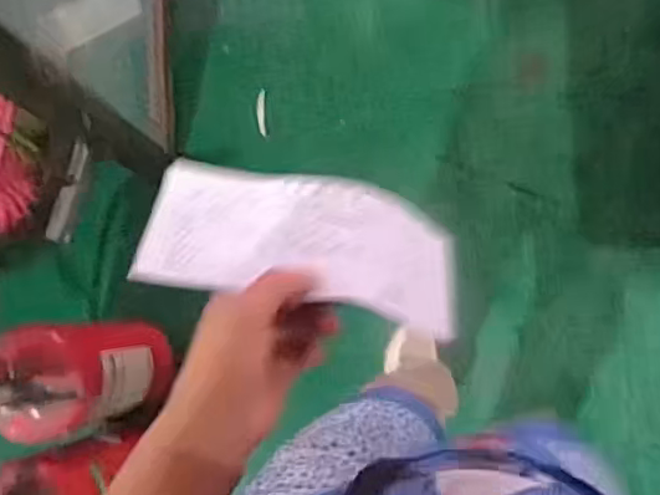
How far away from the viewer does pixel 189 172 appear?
0.498m

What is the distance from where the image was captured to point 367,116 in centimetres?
147.3

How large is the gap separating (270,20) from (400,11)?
0.264 m

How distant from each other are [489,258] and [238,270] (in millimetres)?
1011

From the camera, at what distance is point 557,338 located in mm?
1372

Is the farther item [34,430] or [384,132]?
[384,132]

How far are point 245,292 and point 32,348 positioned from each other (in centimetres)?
67.5

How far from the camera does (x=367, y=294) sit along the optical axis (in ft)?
1.494

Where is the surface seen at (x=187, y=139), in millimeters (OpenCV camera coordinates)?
(-291, -219, 1482)

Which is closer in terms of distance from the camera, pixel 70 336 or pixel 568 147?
pixel 70 336

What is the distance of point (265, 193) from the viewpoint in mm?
492

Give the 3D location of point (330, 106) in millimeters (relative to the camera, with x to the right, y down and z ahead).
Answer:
(0, -283, 1472)

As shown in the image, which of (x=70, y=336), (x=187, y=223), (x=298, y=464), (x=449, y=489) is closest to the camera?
(x=449, y=489)

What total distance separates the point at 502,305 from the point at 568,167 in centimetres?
32.2

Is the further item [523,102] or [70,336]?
[523,102]

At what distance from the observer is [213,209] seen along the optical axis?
19.00 inches

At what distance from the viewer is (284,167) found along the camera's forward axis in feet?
4.867

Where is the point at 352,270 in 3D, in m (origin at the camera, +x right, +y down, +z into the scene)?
(0.014, 0.014, 0.461)

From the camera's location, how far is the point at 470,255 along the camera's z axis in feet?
4.651

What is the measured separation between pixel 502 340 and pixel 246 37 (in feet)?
2.578

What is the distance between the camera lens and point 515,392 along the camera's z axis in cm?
138.6

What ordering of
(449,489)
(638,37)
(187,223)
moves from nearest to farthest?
(449,489) < (187,223) < (638,37)

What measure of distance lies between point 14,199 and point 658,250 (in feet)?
3.932
